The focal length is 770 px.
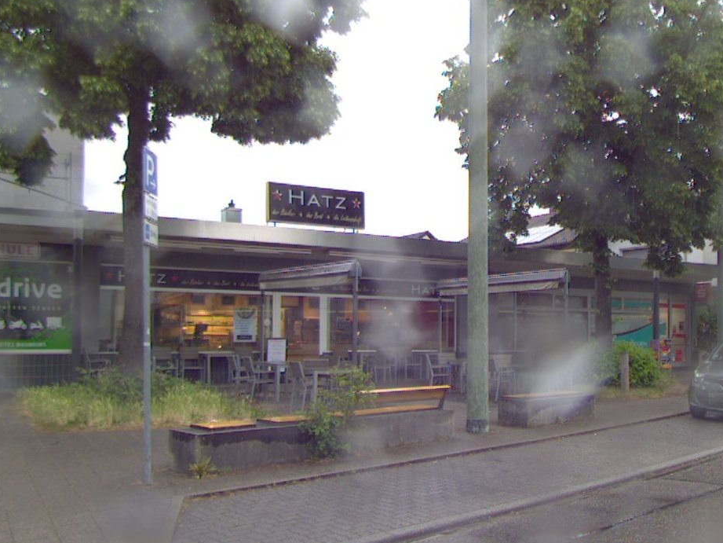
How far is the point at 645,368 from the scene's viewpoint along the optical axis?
61.9 feet

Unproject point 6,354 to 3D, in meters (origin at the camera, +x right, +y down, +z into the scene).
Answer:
(-8.06, 1.85, 18.43)

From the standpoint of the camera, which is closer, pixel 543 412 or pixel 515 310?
pixel 543 412

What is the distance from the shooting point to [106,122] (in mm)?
11894

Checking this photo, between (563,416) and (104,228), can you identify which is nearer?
(563,416)

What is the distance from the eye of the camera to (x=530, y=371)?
659 inches

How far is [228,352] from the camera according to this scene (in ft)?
68.1

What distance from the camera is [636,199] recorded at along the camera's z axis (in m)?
19.1

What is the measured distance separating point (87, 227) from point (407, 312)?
11502 millimetres

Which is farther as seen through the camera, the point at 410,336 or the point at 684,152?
the point at 410,336

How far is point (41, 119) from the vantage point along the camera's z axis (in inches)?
594

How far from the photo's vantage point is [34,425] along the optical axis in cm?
1141

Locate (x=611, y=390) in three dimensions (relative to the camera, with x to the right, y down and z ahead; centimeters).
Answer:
(558, 254, 1669)

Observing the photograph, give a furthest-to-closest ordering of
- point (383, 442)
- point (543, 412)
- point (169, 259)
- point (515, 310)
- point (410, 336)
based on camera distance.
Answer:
point (515, 310) > point (410, 336) > point (169, 259) > point (543, 412) > point (383, 442)

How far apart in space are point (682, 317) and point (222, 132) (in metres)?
20.2

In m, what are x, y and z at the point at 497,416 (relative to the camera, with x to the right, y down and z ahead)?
(2.20, 2.25, 12.22)

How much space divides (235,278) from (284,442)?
12551 mm

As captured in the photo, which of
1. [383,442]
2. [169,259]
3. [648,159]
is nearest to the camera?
[383,442]

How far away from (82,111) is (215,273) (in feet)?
30.0

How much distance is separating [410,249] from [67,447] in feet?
45.7

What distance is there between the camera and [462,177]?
11.6 m

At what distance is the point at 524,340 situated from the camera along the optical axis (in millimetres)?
25550

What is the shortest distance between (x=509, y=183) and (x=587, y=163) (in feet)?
7.21
